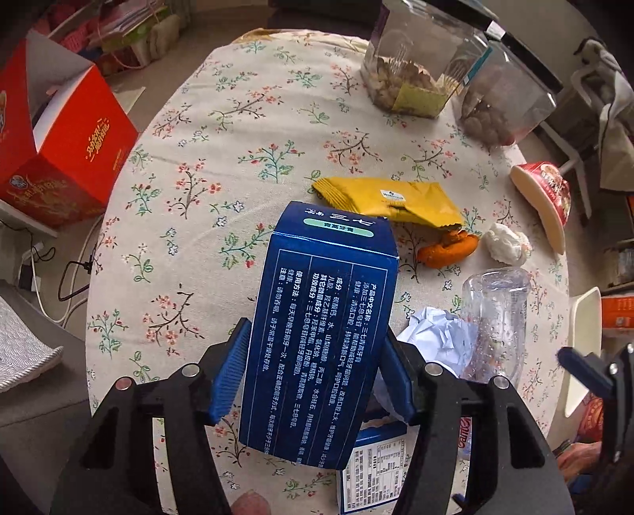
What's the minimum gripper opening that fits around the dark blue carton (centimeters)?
About 5.3 cm.
